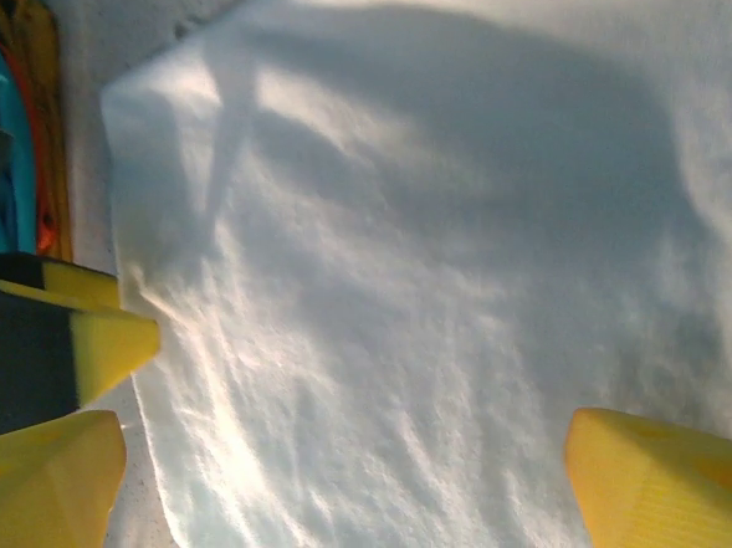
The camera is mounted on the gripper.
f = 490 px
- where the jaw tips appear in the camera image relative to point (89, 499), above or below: above
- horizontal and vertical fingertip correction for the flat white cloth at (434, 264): 27 millimetres right, 6 millimetres up
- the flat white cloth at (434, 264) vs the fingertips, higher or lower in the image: higher
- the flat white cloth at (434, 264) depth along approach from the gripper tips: 60 millimetres
